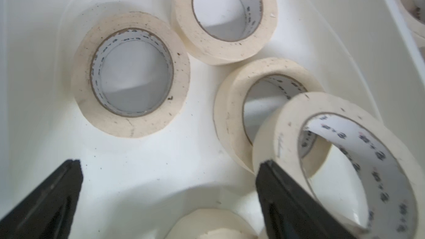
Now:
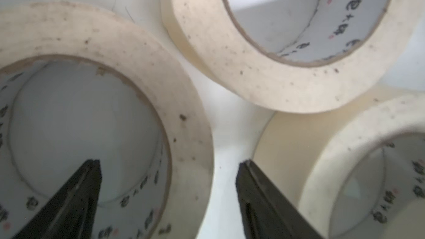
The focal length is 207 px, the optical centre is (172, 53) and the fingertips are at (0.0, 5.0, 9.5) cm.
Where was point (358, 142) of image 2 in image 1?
[252, 74]
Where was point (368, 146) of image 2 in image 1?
[258, 76]
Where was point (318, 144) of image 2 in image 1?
[236, 75]
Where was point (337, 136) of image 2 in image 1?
[243, 71]
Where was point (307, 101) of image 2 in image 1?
[229, 55]
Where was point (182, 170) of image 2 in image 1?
[178, 74]
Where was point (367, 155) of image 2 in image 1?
[258, 81]
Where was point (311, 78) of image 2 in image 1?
[229, 45]
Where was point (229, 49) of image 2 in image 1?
[196, 32]
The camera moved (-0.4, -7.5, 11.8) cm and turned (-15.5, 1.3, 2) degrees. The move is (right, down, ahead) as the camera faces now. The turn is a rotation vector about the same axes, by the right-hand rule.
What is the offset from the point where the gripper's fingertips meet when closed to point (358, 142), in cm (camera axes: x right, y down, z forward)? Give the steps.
In image 1: (252, 74)
Lens distortion: small
Without the rotation = (252, 74) rotated by (15.5, -1.3, -2) degrees = (247, 15)
Disparity in y = 15 − 142 = -127 px
Pixels from centre = 15 − 53 = -38 px
Depth = (focal length × move down − pixels from centre × move ahead) ÷ disparity = (207 × (-7.5) − (-38) × 11.8) ÷ (-127) = (-1552.5 − (-448.4)) ÷ (-127) = -1104.1 ÷ (-127) = 8.7 cm
Right of the camera ≈ 7.8 cm
Down from the camera ≈ 3.5 cm
Offset = (right, down, depth) − fingertips = (7.8, 3.5, 8.7) − (0.0, 5.0, 9.5) = (7.8, -1.5, -0.8) cm
If I closed now, would that point be between the fingertips? no
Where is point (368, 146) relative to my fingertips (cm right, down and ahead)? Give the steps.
In image 1: (258, 76)
Lens distortion: small
Without the rotation = (258, 76) rotated by (15.5, -1.3, -2) degrees = (253, 17)
Disparity in y = 17 − 146 = -129 px
Pixels from centre = 17 − 53 = -36 px
Depth = (focal length × move down − pixels from centre × move ahead) ÷ disparity = (207 × (-7.5) − (-36) × 11.8) ÷ (-129) = (-1552.5 − (-424.8)) ÷ (-129) = -1127.7 ÷ (-129) = 8.7 cm
Right of the camera ≈ 8.3 cm
Down from the camera ≈ 3.6 cm
Offset = (right, down, depth) − fingertips = (8.3, 3.6, 8.7) − (0.0, 5.0, 9.5) = (8.3, -1.4, -0.8) cm
If I closed now, would that point be between the fingertips? no
